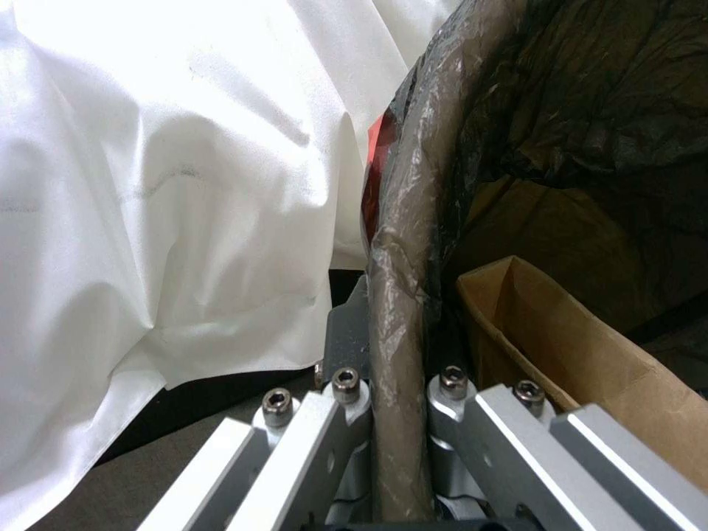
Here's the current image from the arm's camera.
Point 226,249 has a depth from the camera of 21.0 cm.
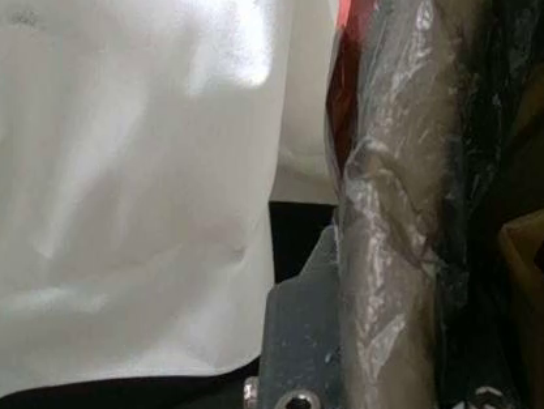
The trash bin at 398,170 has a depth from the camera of 10.2 cm.
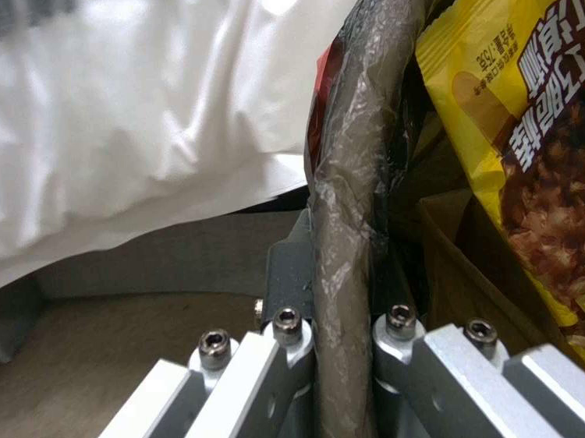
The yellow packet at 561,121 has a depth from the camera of 12.1 cm.
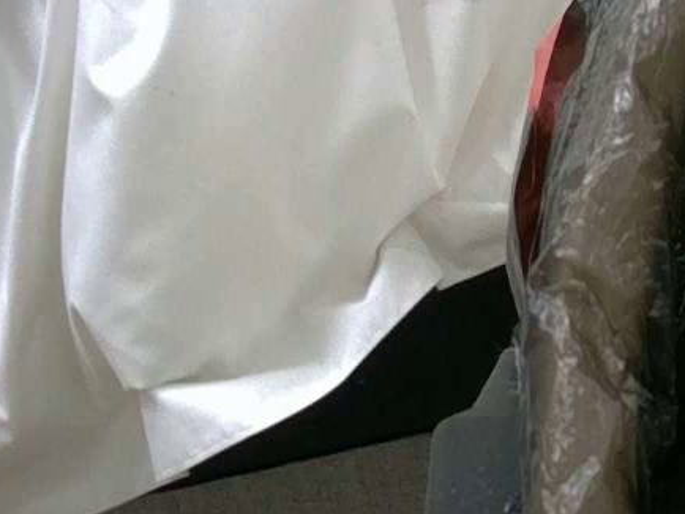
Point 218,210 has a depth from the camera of 28.6 cm.
